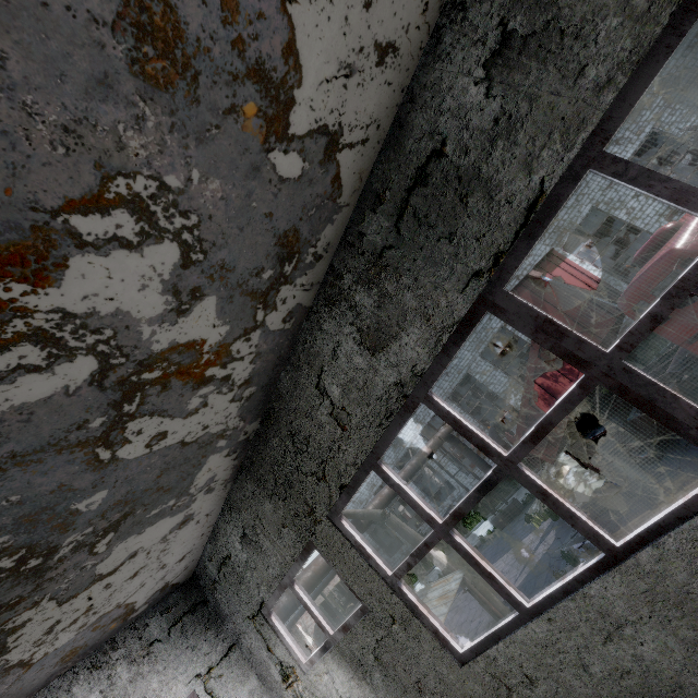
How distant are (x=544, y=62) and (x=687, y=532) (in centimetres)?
412

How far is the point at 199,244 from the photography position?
2.93 metres

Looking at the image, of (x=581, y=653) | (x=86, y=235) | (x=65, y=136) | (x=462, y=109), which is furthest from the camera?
(x=581, y=653)

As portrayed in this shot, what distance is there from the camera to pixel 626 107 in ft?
8.94

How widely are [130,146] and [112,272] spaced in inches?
34.4

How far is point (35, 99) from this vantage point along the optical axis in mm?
1737

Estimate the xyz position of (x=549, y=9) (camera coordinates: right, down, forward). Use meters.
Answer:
(1.64, -2.78, 2.85)

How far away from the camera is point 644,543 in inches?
124

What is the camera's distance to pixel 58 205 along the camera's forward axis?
6.77 feet

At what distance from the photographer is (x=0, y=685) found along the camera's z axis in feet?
16.2

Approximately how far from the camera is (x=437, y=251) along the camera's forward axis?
3.70 meters

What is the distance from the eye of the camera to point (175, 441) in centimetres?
441

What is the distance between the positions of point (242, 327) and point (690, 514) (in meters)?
4.54

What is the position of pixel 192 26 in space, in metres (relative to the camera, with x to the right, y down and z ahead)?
(-0.90, -1.86, 2.01)

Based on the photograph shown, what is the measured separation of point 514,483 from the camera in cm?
2164

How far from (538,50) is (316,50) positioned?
1.88 metres

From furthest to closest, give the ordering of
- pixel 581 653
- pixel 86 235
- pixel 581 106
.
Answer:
pixel 581 653 → pixel 581 106 → pixel 86 235

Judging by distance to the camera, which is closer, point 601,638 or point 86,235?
point 86,235

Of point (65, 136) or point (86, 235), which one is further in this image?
point (86, 235)

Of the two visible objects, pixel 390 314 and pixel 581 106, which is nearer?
pixel 581 106

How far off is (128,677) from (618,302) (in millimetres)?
12632

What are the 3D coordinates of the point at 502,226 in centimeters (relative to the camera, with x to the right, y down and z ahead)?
(146, -117, 332)

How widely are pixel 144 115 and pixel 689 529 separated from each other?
5.09 meters
